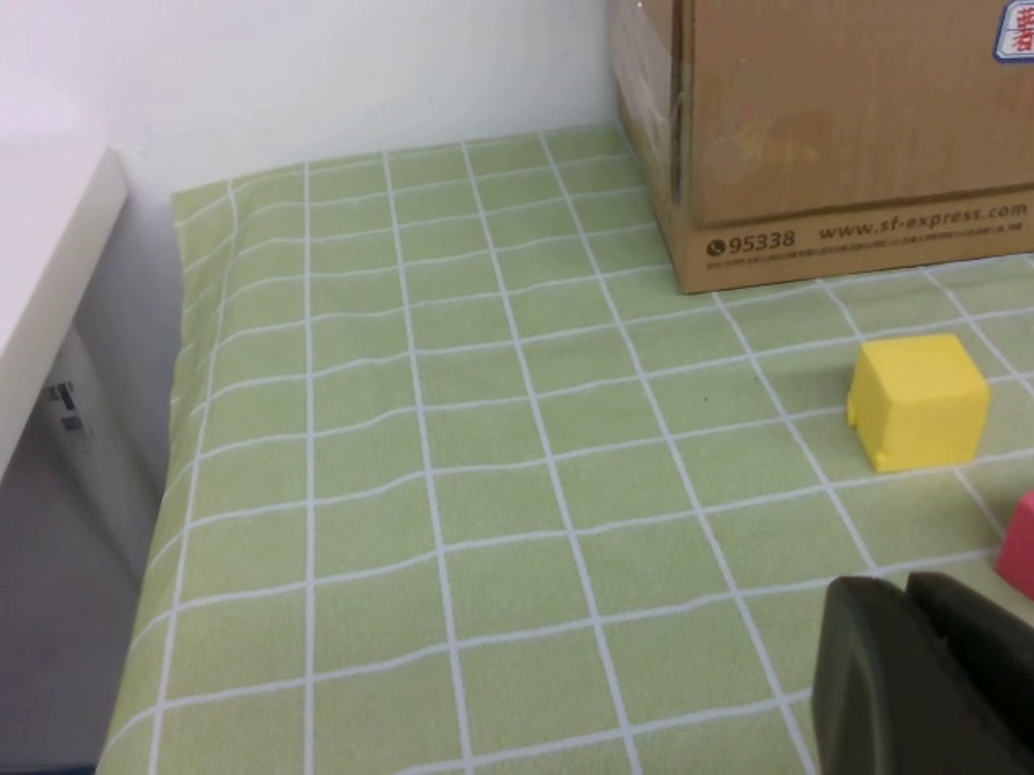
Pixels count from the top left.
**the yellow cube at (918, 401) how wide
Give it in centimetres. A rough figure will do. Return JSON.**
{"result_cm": 5}

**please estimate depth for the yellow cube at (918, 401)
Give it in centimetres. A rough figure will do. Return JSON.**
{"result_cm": 34}

